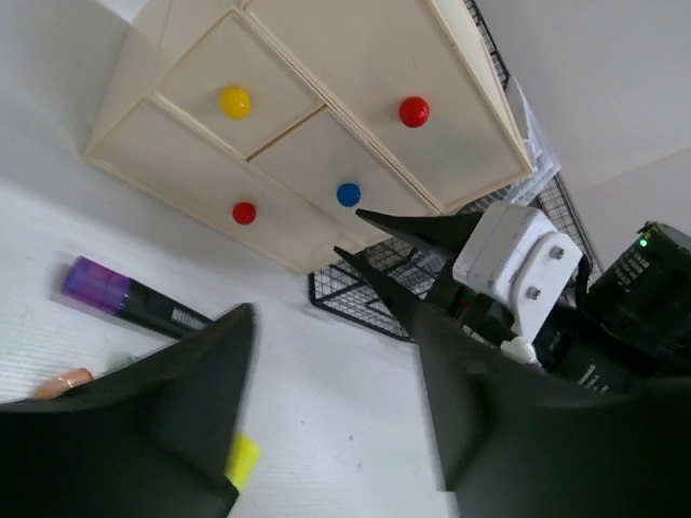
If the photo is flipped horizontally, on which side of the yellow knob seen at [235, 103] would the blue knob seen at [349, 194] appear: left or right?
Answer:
Left
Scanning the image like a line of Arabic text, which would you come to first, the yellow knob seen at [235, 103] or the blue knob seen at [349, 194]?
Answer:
The blue knob
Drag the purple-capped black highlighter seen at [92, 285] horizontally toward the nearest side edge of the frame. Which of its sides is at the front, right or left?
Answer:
Left
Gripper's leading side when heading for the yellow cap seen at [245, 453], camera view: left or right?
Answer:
Left
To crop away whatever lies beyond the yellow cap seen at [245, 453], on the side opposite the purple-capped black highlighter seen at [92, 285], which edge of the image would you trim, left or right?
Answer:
Right
